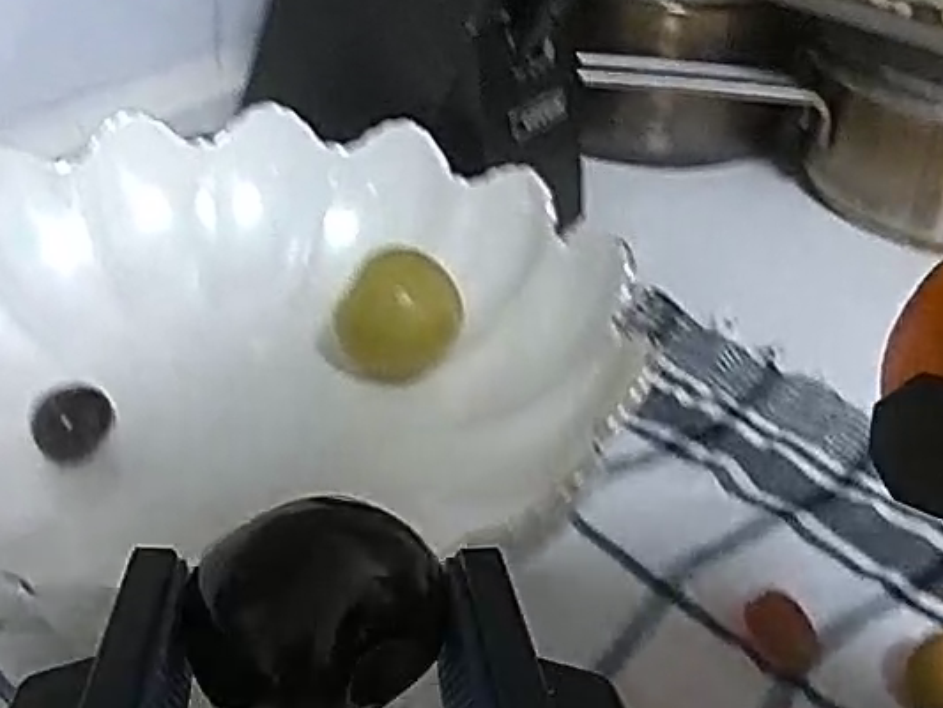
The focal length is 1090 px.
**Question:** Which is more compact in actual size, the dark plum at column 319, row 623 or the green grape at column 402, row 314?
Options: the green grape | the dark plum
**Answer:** the dark plum

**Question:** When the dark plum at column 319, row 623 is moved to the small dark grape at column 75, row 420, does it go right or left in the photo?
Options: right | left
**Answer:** left

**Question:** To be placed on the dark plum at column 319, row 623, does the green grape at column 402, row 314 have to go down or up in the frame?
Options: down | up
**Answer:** down

